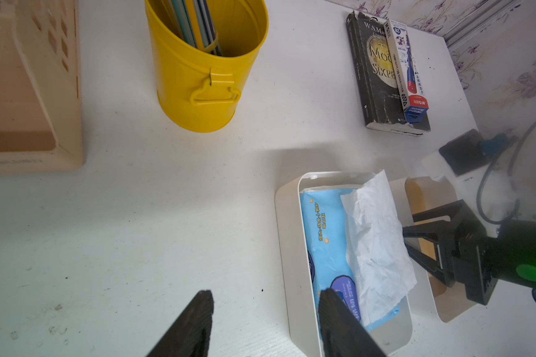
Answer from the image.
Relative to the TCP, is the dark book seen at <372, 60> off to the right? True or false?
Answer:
true
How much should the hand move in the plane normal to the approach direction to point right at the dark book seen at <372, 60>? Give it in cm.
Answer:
right by 19.4 centimetres, up by 10.3 centimetres
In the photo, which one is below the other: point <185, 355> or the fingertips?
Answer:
point <185, 355>
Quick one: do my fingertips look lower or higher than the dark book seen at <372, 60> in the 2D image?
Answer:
lower
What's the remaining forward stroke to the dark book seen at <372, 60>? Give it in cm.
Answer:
37.2 centimetres
